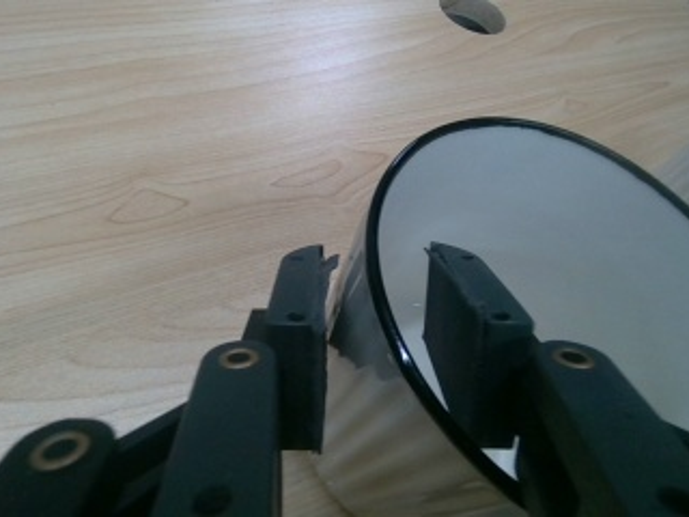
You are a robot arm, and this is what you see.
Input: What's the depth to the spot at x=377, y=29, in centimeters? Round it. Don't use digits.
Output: twenty-nine centimetres
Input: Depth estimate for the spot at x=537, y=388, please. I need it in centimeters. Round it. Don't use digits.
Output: seven centimetres
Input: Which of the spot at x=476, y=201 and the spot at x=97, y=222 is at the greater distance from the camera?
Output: the spot at x=97, y=222
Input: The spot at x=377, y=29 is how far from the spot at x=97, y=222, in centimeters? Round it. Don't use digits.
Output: twenty-one centimetres
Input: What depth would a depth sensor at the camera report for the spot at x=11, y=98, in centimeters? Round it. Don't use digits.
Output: twenty centimetres
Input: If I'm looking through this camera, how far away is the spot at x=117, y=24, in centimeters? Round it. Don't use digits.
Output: twenty-four centimetres
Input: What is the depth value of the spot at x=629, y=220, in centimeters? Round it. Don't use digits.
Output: twelve centimetres
